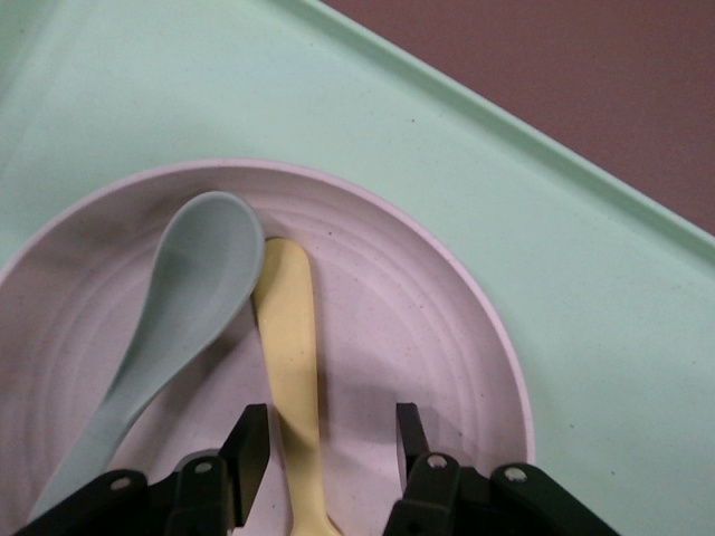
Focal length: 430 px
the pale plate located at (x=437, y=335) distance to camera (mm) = 164
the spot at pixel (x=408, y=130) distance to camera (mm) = 168
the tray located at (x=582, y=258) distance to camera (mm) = 167
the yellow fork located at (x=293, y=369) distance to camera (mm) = 159
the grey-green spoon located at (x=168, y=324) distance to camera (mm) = 152
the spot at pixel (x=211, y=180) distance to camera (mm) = 147
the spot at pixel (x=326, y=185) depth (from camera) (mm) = 143
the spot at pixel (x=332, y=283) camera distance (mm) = 166
